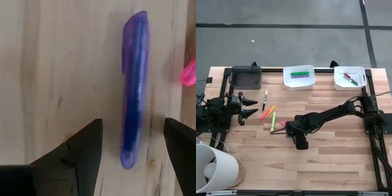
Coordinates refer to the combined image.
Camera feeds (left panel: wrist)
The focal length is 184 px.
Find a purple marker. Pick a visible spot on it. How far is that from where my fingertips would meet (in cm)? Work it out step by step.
Where the fingertips would meet: pixel (136, 125), depth ≈ 10.9 cm
Purple marker: pixel (135, 89), depth ≈ 10.5 cm
Forward = object depth - fingertip depth = 10.5 - 10.9 = -0.4 cm
Right of the fingertips ≈ -0.1 cm
Down from the fingertips ≈ -2.1 cm
Distance = √(forward² + right² + down²) = √((-0.4)² + (-0.1)² + (-2.1)²) = 2.1 cm
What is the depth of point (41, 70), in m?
0.114
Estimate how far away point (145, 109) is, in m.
0.113
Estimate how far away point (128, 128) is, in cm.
10.8
